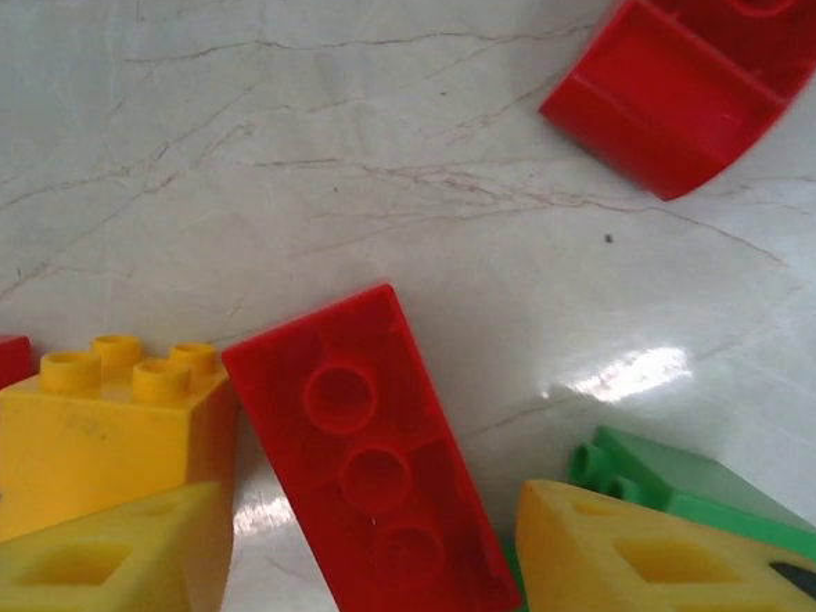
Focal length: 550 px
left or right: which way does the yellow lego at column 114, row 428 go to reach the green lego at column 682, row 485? right
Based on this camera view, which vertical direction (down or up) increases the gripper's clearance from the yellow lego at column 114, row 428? down
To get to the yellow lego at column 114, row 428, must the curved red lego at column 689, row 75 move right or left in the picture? left
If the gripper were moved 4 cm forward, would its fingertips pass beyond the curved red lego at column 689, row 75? yes
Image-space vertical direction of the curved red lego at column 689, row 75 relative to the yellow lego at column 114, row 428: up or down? up
